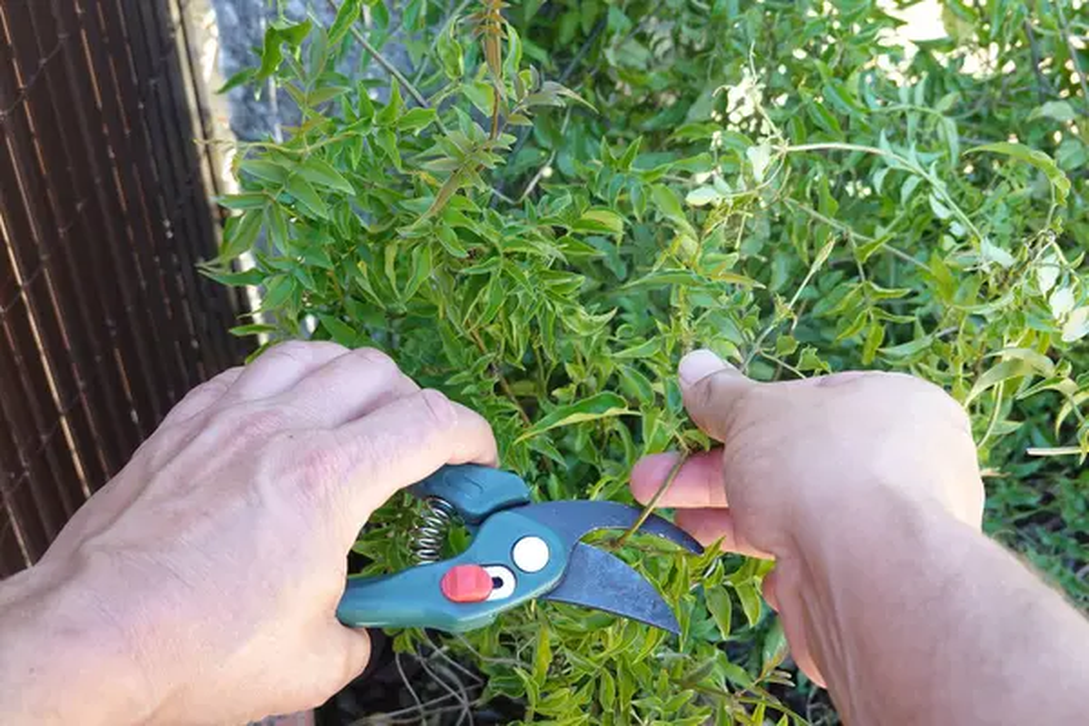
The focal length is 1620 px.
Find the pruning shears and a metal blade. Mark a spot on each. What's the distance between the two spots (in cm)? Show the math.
Pruning shears: at (512, 559), depth ≈ 60.4 cm
Metal blade: at (603, 519), depth ≈ 63.0 cm
Offset across the image ≈ 3.7 cm
Depth offset = 63.0 − 60.4 = 2.6 cm
Total distance = √(offset across the image² + depth offset²) = √(3.7² + 2.6²) = 4.5 cm
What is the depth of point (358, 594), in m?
0.586
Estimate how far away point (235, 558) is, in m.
0.547
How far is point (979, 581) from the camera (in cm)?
51.1
